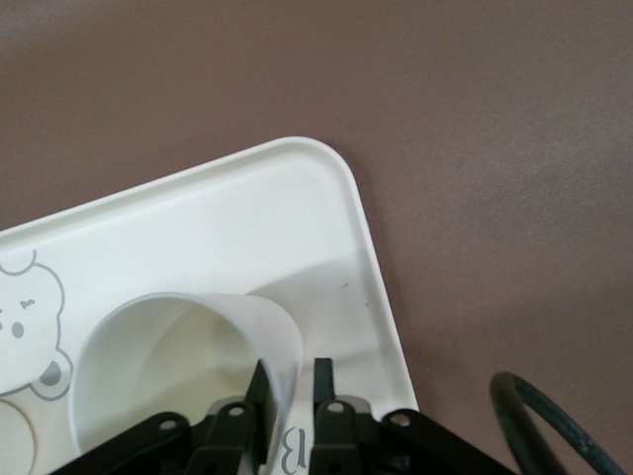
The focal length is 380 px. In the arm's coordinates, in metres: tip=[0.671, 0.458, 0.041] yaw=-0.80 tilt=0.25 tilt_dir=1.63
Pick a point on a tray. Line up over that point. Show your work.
Tray: pixel (264, 222)
Where the gripper would land: (293, 378)
Gap right in the image ~ -0.022 m
Gap up in the image ~ 0.070 m
Image right, in the arm's axes = (cos(yaw), sin(yaw)) = (cos(-0.80), sin(-0.80)) = (0.697, -0.717)
Image up, in the arm's axes = (-sin(yaw), cos(yaw)) = (0.717, 0.697)
Move = gap right * image right + gap up * image up = -0.022 * (0.697, -0.717) + 0.070 * (0.717, 0.697) = (0.035, 0.065) m
Target = tip + move = (0.671, 0.458) + (0.035, 0.065) = (0.706, 0.523) m
Length of the move = sqrt(0.035**2 + 0.065**2) = 0.074 m
Already lined up (within 0.02 m)? 0.074 >= 0.02, so no
